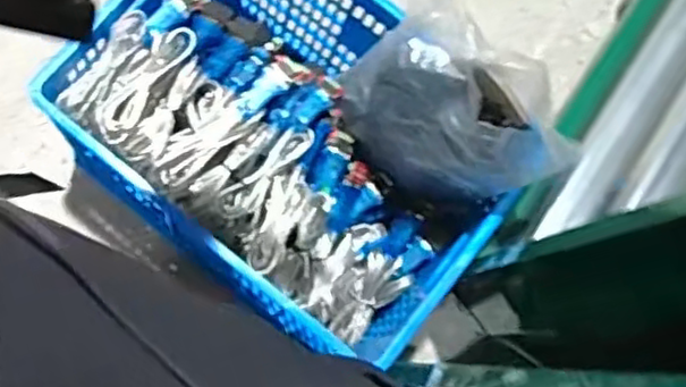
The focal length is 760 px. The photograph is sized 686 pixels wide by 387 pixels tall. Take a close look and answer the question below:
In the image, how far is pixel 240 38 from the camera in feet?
2.892

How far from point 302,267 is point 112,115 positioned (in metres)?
0.278

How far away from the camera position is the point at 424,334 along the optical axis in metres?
1.030

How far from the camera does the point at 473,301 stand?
106.5 cm

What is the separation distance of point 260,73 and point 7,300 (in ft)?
1.587

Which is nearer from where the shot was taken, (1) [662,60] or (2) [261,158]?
(1) [662,60]

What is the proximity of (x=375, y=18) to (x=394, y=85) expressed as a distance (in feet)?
0.450

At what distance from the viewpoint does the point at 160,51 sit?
32.42 inches

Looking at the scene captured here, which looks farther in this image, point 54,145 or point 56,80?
point 54,145

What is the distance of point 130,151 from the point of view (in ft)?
2.647

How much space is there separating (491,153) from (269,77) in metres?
0.256

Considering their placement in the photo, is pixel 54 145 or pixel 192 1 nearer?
pixel 192 1

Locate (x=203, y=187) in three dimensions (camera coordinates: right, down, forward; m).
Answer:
(-0.154, -0.006, 0.832)

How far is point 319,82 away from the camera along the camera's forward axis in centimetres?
90.9

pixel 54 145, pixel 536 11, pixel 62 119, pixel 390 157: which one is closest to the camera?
pixel 62 119

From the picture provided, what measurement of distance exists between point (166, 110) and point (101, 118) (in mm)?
71

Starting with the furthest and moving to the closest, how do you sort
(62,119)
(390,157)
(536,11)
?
(536,11) → (390,157) → (62,119)

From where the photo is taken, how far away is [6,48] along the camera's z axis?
1.007 m

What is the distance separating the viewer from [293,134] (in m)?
0.874

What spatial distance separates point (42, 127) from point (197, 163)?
332 millimetres

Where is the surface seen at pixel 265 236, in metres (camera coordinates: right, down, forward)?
(-0.087, 0.049, 0.856)

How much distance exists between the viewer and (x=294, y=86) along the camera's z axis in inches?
34.10

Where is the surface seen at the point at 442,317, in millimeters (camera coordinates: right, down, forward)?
(133, 166, 1037)
